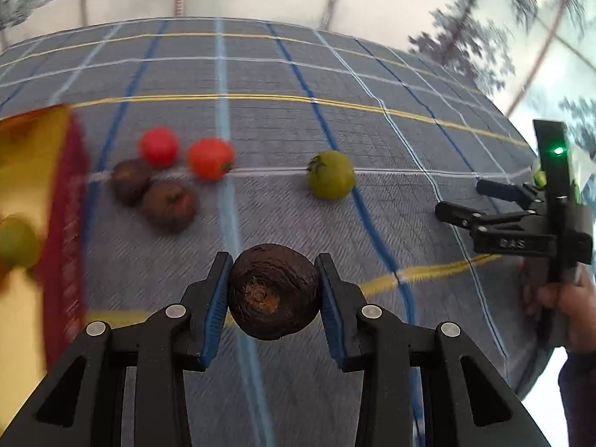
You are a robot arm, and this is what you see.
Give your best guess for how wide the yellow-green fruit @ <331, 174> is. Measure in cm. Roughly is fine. The width across the yellow-green fruit @ <331, 174> works out to 4 cm.
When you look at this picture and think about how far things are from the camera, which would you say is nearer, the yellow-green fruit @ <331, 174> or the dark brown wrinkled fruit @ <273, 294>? Between the yellow-green fruit @ <331, 174> and the dark brown wrinkled fruit @ <273, 294>, the one closer to the camera is the dark brown wrinkled fruit.
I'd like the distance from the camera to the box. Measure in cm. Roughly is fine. Looking through the camera, the box is about 13 cm away.
